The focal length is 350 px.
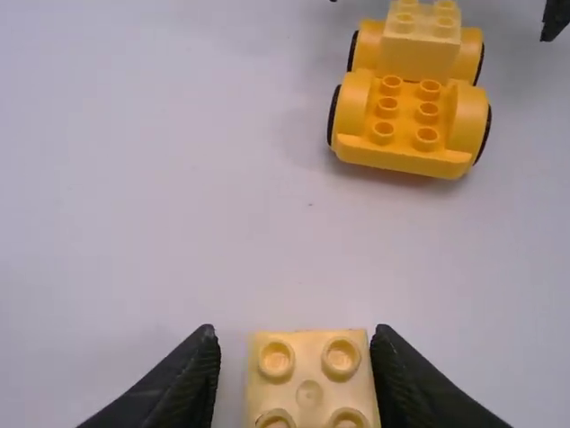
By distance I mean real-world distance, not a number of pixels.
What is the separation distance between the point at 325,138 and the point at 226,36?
0.382 ft

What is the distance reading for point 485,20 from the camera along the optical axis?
227 mm

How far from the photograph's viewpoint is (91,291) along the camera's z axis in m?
0.126

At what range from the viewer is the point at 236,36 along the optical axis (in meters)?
0.229

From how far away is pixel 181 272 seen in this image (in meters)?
0.129

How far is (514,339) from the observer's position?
0.108m

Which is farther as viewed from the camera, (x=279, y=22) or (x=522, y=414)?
(x=279, y=22)

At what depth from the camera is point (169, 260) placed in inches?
5.19

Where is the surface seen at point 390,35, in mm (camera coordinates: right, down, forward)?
(44, -74, 145)

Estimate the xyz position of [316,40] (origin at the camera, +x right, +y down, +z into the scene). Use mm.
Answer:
(20, -109, 221)

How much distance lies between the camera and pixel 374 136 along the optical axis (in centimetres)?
13.3

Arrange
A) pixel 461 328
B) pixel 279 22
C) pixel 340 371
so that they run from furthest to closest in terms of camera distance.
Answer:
pixel 279 22 > pixel 461 328 > pixel 340 371

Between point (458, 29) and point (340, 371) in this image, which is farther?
point (458, 29)

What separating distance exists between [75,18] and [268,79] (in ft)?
0.549

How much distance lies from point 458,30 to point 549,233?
90mm

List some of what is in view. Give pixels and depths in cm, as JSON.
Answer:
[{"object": "loose pale yellow block", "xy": [311, 385], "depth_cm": 8.3}]

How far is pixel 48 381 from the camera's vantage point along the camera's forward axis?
109 millimetres

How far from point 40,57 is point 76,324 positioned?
0.630ft
